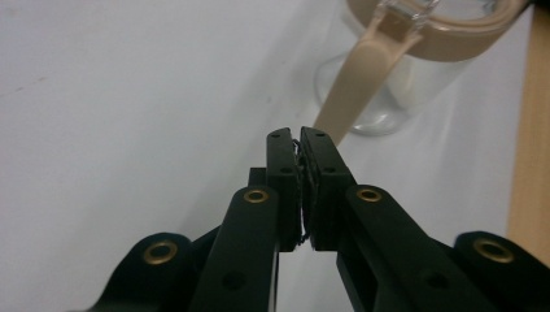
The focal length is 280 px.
The estimated depth of the spot at pixel column 16, row 167 from the camera is 16cm.
From the camera's viewpoint, the closer of the spot at pixel column 370, row 228 and the spot at pixel column 225, row 81 is the spot at pixel column 370, row 228.
The spot at pixel column 68, row 268 appears at a camera distance of 15cm.
